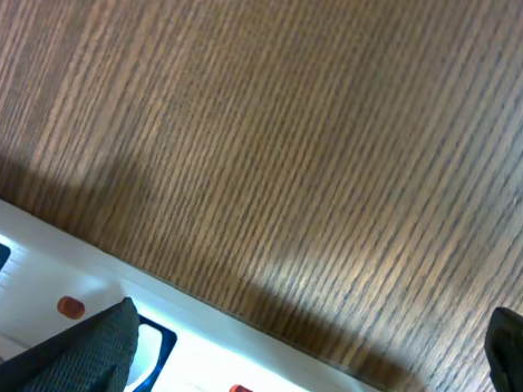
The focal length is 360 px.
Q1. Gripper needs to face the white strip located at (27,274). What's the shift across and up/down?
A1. The move is 8.1cm to the left and 0.7cm up.

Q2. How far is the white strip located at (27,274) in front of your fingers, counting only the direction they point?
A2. Around 1.0cm forward.

